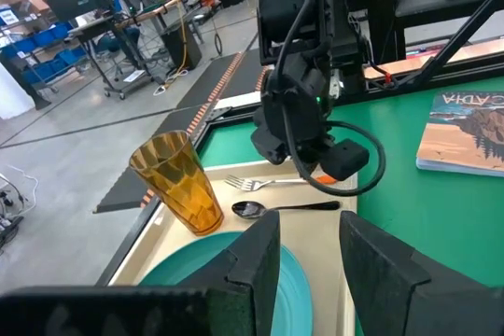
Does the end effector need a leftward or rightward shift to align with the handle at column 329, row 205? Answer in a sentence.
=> The side of the gripper that the handle at column 329, row 205 is on is the right.
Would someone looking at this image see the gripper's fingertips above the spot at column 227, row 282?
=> Yes.
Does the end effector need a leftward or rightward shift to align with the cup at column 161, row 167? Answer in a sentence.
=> The side of the gripper that the cup at column 161, row 167 is on is the left.
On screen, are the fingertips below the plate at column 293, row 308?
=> No.
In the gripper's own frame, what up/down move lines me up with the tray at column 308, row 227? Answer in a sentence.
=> The TCP, moving up or down in the gripper frame to center on the tray at column 308, row 227, needs to go 17.7 centimetres down.
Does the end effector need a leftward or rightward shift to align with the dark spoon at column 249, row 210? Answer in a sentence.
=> The side of the gripper that the dark spoon at column 249, row 210 is on is the left.
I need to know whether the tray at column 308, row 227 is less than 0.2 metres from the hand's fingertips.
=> No
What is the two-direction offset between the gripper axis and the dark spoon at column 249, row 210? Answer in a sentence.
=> Aligning the claw with the dark spoon at column 249, row 210 in the tool frame takes 6.6 centimetres left and 17.6 centimetres down.
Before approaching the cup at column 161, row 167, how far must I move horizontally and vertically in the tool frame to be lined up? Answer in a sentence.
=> The in-plane displacement from the gripper axis to the cup at column 161, row 167 amounts to 17.9 centimetres left and 8.1 centimetres down.
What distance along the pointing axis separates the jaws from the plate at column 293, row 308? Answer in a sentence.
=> For the fingertips to be even with the plate at column 293, row 308, the arm must advance 17.6 centimetres.
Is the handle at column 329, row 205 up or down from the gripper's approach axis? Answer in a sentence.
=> In the tool frame, the vertical direction toward the handle at column 329, row 205 is down.
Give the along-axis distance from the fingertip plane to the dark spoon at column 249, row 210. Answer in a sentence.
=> Counting only the direction the gripper points, the dark spoon at column 249, row 210 is ahead of the jaw tips by 35.3 centimetres.
